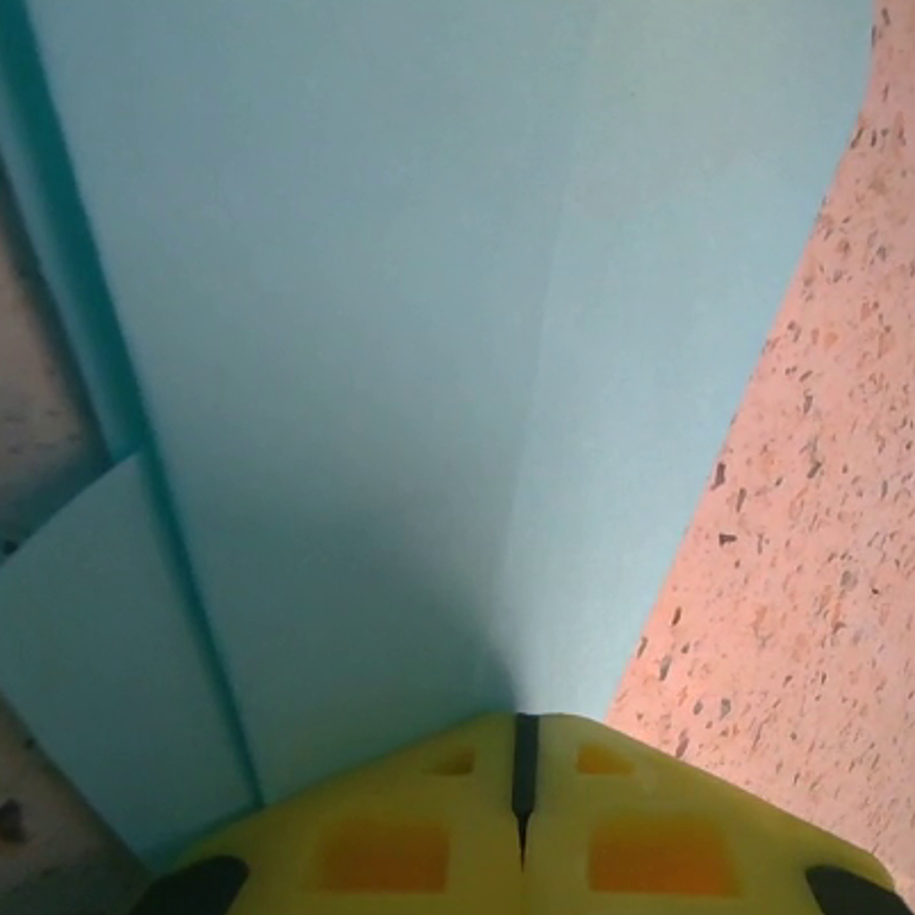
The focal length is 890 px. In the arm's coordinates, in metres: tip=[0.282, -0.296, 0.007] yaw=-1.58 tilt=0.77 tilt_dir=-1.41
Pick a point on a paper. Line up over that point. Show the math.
Paper: pixel (467, 303)
Going straight down, the gripper lands at: (511, 754)
Offset right in the picture ≈ -0.005 m
Offset up in the picture ≈ 0.050 m
Picture right, in the arm's axes = (cos(yaw), sin(yaw)) = (cos(-1.58), sin(-1.58)) = (-0.009, -1.000)
Picture up, in the arm's axes = (-sin(yaw), cos(yaw)) = (1.000, -0.009)
Move = offset right × picture right + offset up × picture up = -0.005 × (-0.009, -1.000) + 0.050 × (1.000, -0.009) = (0.050, 0.005) m
Target = tip + move = (0.282, -0.296) + (0.050, 0.005) = (0.332, -0.291) m
Distance to move = √(0.050² + 0.005²) = 0.050 m
Lined up before moving (within 0.02 m)? 0.050 ≥ 0.02, so no
